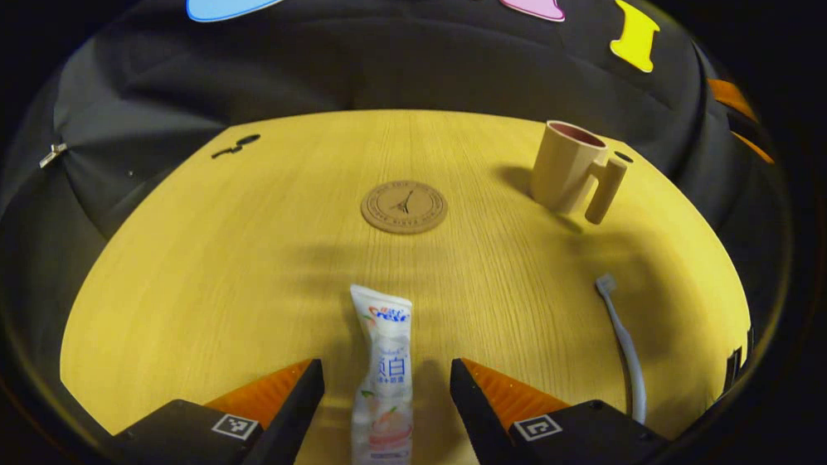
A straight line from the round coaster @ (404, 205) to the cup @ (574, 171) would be one hundred ninety-six millimetres long.
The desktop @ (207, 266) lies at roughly two hundred twenty millimetres from the camera.
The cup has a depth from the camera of two hundred twenty-seven millimetres.
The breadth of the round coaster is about ninety millimetres.
